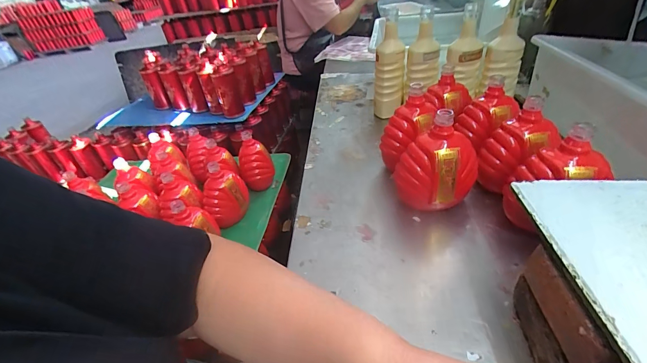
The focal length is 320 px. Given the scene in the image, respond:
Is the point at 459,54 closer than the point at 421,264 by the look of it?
No

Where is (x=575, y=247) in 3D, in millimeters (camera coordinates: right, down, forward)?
(245, 64, 309)

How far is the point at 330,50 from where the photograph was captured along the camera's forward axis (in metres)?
1.372

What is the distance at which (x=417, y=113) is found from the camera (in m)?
0.600

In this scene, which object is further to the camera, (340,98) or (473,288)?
(340,98)

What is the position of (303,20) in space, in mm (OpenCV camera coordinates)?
(-81, -648, 1277)

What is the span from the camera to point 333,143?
0.790 meters

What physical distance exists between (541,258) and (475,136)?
14.30 inches

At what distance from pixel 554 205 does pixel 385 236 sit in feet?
0.759

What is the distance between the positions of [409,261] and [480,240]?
12.4 centimetres

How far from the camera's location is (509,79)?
73.3 cm

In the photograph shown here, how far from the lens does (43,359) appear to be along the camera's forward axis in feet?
0.553

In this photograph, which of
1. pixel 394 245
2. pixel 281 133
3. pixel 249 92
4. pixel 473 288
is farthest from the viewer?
pixel 281 133

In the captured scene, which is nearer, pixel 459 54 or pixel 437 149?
pixel 437 149

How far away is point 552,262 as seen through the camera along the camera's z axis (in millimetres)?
311

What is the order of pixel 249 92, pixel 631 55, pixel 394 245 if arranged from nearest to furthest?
pixel 394 245
pixel 631 55
pixel 249 92

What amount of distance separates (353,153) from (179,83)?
0.781 metres

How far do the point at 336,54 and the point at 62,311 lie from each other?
4.282ft

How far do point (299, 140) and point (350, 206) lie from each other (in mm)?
1173

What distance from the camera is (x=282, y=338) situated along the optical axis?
23.0 cm

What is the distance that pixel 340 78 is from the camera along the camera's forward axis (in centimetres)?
113.6

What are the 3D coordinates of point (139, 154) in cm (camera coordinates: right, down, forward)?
(-69.0, -10.2, 119.3)

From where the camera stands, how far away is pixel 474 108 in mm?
609
